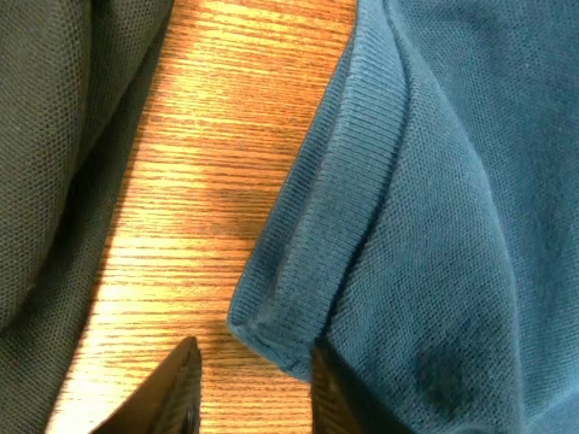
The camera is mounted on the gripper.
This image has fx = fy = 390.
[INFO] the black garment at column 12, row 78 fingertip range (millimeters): 80
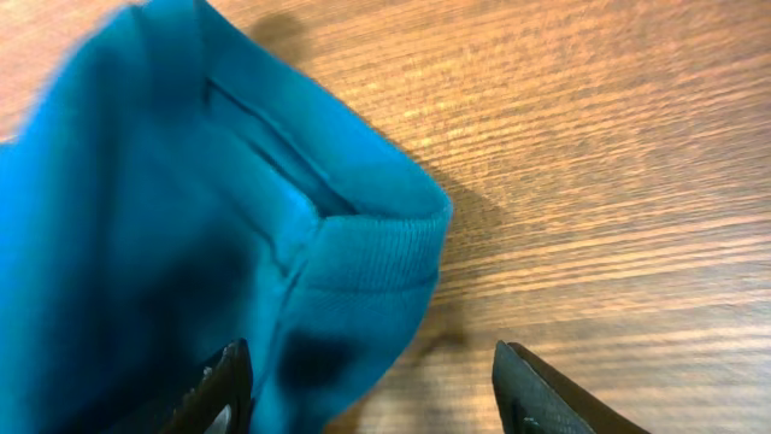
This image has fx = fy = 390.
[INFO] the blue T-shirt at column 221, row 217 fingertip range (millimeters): 90
